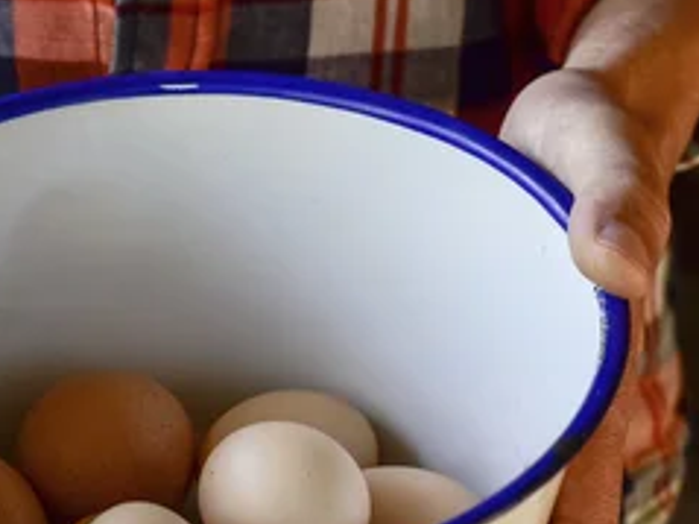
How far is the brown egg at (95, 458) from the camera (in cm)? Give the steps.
Edges: (16, 447), (196, 447)
True size: about 5.1 cm
Size in pixels = 196 - 16 = 180 px
Focal length: about 1840 px
Distance = focal length * true size / size in pixels = 1840 * 5.1 / 180 = 52.1 cm
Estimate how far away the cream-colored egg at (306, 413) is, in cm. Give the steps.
Edges: (205, 437), (379, 448)
True size: about 5.1 cm
Size in pixels = sqrt((379 - 205)^2 + (448 - 437)^2) = 174 px
Distance = focal length * true size / size in pixels = 1840 * 5.1 / 174 = 53.9 cm
